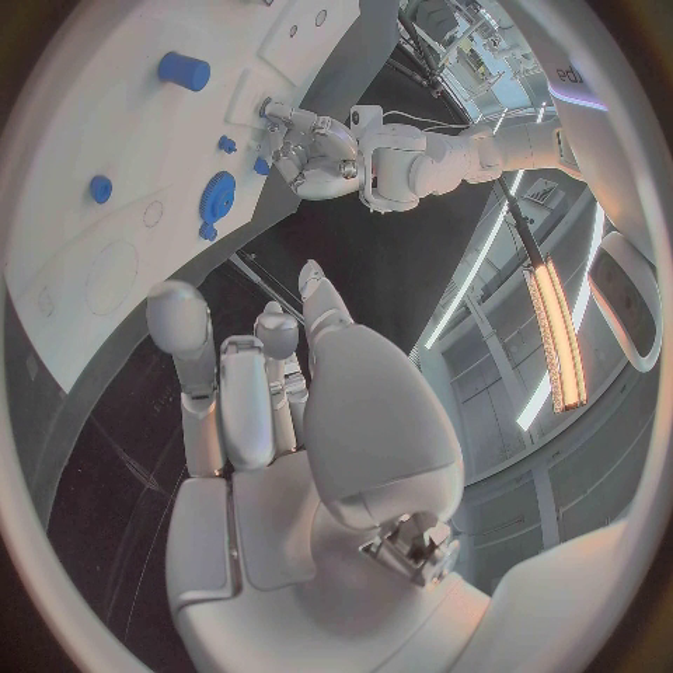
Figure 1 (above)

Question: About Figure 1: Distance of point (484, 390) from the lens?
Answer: 2.059 metres

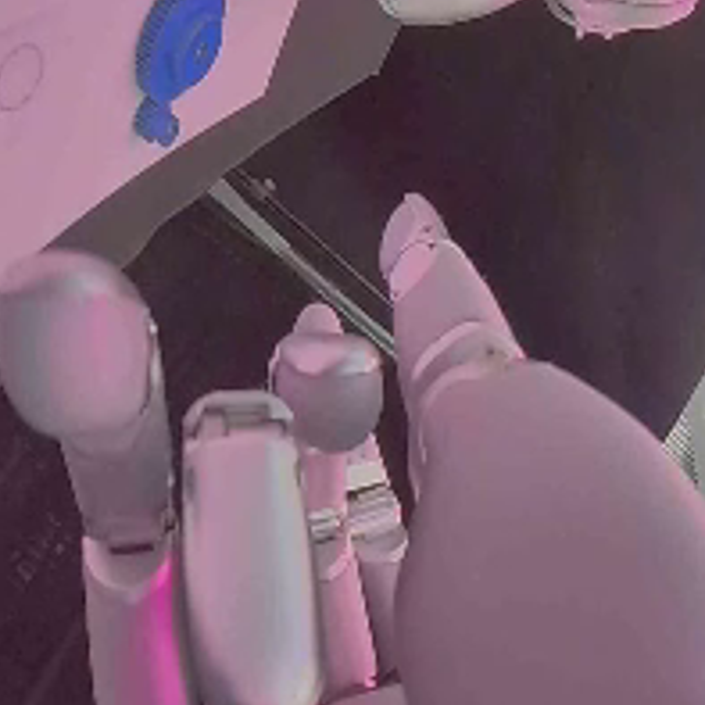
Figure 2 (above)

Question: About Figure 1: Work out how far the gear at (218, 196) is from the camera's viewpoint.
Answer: 0.187 metres

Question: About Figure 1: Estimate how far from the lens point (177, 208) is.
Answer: 0.145 metres

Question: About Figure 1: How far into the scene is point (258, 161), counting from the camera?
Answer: 0.240 metres

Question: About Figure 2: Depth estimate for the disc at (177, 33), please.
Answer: 0.223 metres

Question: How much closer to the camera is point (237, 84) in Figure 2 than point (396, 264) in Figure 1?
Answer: 0.786 metres

